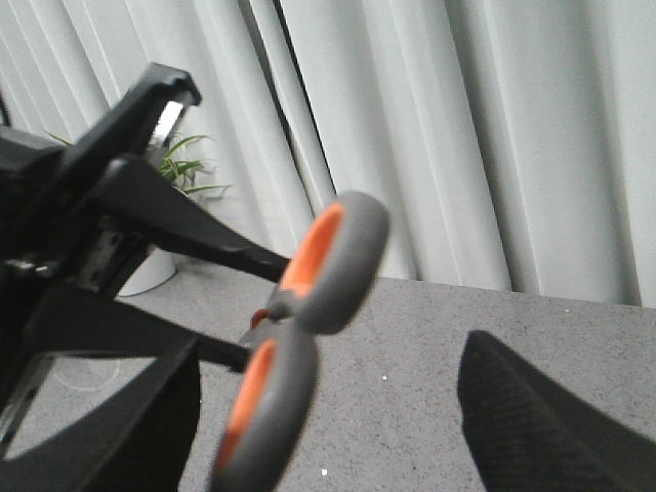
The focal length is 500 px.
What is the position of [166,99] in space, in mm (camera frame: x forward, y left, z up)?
(210, 69, 56)

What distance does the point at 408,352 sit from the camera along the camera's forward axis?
0.632 meters

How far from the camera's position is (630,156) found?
1.759ft

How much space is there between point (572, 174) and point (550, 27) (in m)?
0.163

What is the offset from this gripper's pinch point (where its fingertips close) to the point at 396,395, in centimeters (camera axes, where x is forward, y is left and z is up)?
(44.7, -7.1, -14.7)

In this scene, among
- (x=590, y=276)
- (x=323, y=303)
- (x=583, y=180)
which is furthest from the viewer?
(x=590, y=276)

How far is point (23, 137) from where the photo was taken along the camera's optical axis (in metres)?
0.186

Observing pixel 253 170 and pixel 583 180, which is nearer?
pixel 583 180

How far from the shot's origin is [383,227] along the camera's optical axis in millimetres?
115

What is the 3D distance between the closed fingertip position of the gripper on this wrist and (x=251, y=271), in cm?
8.8

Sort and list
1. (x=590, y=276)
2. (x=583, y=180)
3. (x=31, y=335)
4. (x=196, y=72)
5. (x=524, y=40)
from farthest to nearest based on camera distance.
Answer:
(x=196, y=72), (x=590, y=276), (x=583, y=180), (x=524, y=40), (x=31, y=335)

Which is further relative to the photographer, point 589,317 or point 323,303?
point 589,317

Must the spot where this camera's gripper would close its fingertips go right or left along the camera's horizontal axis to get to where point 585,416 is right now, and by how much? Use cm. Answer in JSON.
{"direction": "right", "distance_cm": 3.8}

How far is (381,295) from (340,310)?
68.6 centimetres

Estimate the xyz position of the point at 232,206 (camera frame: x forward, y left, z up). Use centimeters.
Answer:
(104.4, 20.8, 6.0)

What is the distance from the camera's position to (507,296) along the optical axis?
68.5 cm

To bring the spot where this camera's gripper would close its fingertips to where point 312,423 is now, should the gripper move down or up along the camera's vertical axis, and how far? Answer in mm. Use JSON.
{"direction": "down", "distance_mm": 177}

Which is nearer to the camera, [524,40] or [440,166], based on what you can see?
[524,40]

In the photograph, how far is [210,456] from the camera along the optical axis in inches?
21.81

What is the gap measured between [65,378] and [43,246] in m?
0.759

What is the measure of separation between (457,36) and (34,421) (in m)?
0.782

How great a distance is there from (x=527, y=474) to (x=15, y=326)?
0.169 m

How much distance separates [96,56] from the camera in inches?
40.73

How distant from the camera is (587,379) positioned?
0.508 meters

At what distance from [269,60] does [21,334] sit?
2.357 ft

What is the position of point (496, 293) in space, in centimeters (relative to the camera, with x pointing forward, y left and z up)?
(70.2, -23.0, -8.1)

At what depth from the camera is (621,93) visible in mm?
520
